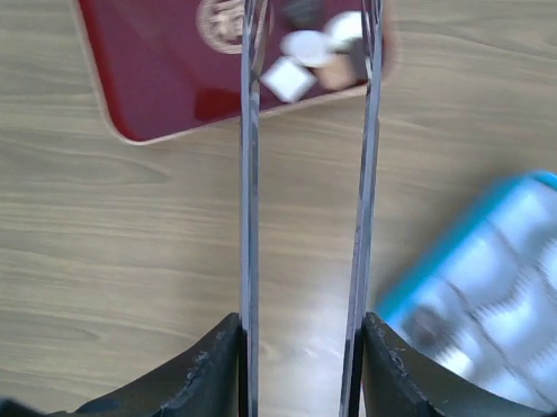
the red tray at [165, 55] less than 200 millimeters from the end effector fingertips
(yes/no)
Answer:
No.
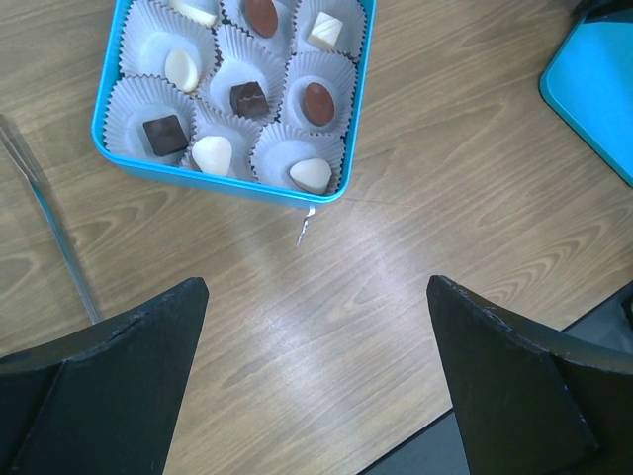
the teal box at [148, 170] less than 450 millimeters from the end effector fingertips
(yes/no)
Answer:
Yes.
